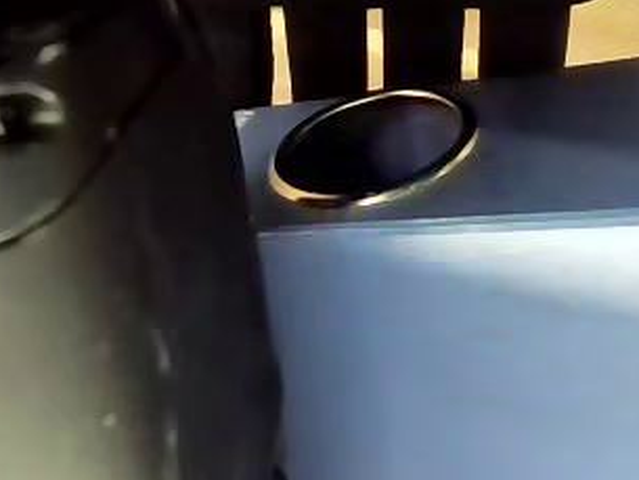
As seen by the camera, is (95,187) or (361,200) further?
(361,200)

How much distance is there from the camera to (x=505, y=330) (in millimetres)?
75

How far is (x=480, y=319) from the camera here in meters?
0.075

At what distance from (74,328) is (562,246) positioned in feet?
0.159

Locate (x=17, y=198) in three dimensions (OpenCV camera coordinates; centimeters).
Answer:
(-2.2, -0.3, 4.6)

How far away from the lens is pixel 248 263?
0.068m

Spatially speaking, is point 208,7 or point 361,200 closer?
point 361,200

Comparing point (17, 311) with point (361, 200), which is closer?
point (17, 311)

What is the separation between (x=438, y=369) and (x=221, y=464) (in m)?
0.029

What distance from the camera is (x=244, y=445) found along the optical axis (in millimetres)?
70

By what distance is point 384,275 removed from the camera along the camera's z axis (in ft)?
0.242

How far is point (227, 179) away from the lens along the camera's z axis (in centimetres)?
6.3

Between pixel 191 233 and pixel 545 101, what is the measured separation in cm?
5.5

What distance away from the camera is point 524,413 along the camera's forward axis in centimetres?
8.2

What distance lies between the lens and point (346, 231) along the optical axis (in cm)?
7.1

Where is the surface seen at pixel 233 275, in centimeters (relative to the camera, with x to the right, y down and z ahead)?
(-0.9, 0.4, 6.5)

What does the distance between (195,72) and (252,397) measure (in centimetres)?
3.5

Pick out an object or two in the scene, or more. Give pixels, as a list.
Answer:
- metal eyelet [371, 143]
